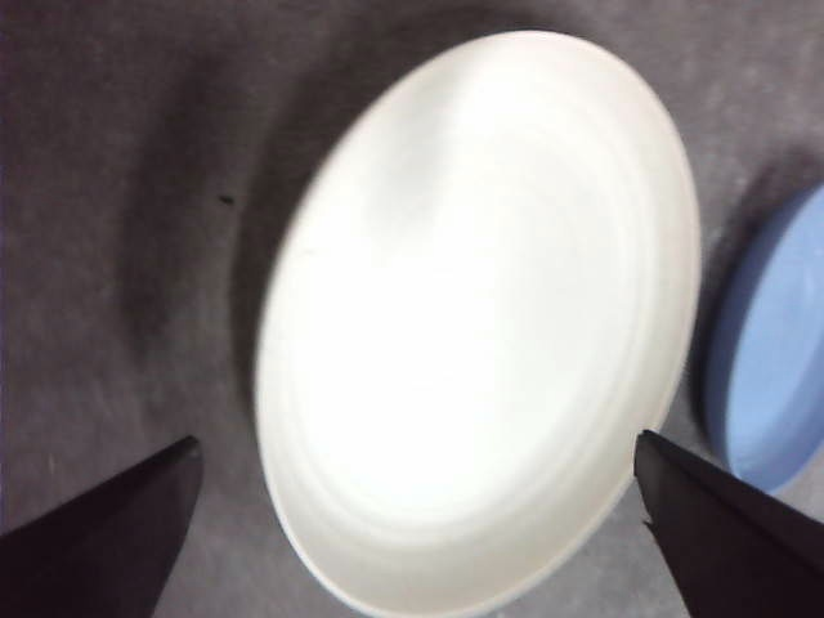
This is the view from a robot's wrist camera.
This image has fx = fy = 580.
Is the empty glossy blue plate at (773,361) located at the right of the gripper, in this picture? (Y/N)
Y
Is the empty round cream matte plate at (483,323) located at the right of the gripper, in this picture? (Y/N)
Y
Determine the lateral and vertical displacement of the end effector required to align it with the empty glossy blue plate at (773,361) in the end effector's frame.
8.6 inches right, then 3.5 inches down
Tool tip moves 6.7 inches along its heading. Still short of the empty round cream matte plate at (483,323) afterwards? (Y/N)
N
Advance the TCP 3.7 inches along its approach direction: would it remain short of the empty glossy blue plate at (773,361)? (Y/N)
Y
